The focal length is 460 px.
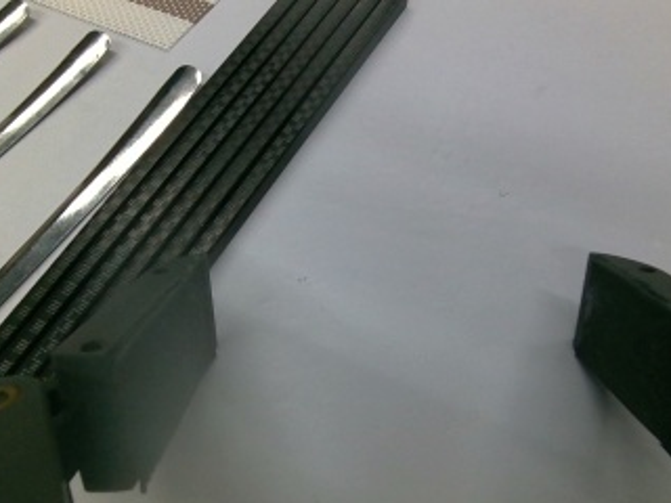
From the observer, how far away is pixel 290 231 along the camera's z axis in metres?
0.115

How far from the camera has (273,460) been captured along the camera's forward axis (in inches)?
3.60

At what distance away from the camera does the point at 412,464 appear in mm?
90

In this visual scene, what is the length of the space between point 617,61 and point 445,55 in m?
0.053

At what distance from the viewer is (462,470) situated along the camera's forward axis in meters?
0.088

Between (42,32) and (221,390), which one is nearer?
(221,390)

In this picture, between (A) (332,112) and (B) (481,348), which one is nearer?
(B) (481,348)

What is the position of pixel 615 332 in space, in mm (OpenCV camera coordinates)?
(48, 14, 75)

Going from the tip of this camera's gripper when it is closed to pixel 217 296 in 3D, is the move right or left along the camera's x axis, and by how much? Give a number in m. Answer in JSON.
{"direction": "left", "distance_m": 0.041}

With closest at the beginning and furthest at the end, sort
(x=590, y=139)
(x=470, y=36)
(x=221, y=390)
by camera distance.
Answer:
(x=221, y=390) → (x=590, y=139) → (x=470, y=36)

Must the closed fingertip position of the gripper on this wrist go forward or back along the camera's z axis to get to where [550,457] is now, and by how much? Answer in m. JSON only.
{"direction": "back", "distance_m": 0.023}

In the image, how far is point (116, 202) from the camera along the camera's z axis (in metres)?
0.117

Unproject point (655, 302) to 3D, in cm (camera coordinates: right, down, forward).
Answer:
(4.8, 0.8, 6.6)

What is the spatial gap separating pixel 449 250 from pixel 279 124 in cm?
5.7

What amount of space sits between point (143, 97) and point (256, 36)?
3.9 cm

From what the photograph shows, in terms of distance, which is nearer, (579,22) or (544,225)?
(544,225)

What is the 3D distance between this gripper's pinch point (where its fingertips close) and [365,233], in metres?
0.012

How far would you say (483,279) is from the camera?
4.19 inches

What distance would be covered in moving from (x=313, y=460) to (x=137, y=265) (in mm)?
60

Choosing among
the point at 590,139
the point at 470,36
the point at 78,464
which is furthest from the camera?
the point at 470,36

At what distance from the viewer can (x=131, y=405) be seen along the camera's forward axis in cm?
6.2

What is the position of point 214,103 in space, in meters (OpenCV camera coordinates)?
(-0.034, -0.042, 0.129)

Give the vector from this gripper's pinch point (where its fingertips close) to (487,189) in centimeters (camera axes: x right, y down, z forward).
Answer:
(2.7, -2.2, 0.6)

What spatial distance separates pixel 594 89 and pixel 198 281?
12.5cm

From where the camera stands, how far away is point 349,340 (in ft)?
0.333

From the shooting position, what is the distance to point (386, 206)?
0.384 feet
